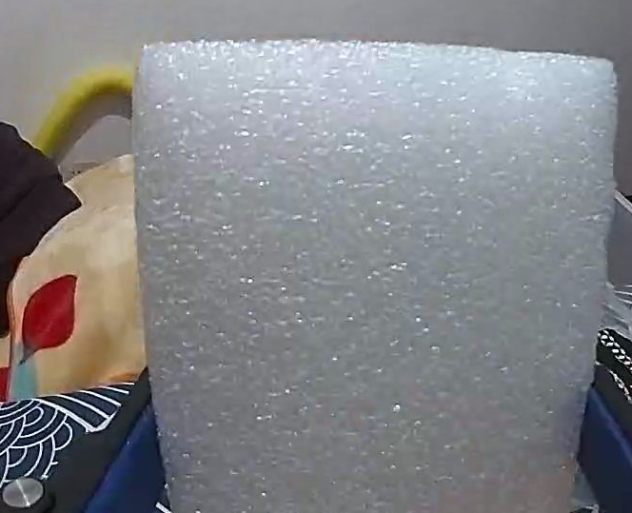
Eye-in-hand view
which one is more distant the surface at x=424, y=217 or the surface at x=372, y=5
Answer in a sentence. The surface at x=372, y=5 is the more distant one.
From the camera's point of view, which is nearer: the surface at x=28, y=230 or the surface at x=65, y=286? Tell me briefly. Closer: the surface at x=65, y=286
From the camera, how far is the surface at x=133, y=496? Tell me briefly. About 86 mm.
